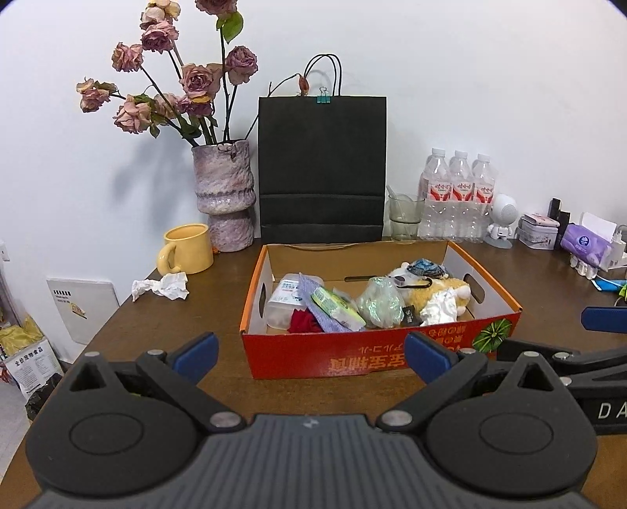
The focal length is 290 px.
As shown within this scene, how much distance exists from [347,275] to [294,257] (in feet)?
0.323

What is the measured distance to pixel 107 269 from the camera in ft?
2.665

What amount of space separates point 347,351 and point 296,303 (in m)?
0.108

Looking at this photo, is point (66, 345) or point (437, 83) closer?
point (437, 83)

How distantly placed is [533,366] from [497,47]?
2.729 ft

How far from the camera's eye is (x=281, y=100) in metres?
0.511

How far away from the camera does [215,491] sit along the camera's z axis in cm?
3.7

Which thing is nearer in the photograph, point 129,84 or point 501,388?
point 501,388

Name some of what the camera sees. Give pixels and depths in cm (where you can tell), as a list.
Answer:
- black paper bag (321, 168): 56.1 cm
- yellow mug (186, 251): 52.9 cm
- yellow plush toy (452, 285)
- glass (405, 217)
- shiny green bag (381, 303): 36.4 cm
- wipes pack (284, 299): 38.5 cm

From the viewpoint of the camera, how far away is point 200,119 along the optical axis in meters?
0.489

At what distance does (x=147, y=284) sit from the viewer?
46.9 centimetres

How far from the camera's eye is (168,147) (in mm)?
654

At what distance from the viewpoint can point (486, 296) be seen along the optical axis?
0.368m

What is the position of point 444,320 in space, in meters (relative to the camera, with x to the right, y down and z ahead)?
(0.164, 0.073, 0.334)

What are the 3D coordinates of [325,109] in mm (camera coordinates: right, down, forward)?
(26, -298, 517)

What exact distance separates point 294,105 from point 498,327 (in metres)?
0.514

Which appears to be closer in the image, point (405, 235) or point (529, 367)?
point (529, 367)

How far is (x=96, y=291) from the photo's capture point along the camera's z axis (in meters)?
0.848
